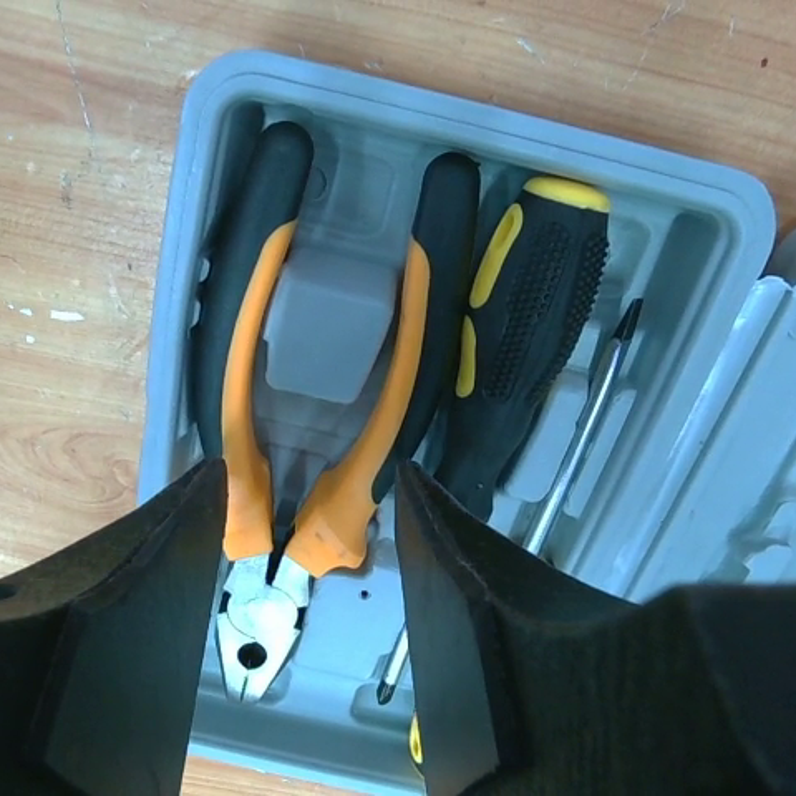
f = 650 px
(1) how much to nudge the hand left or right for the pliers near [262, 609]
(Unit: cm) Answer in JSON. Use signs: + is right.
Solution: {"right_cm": -1.4}
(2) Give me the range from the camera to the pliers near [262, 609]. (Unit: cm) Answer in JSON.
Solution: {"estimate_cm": 17.8}
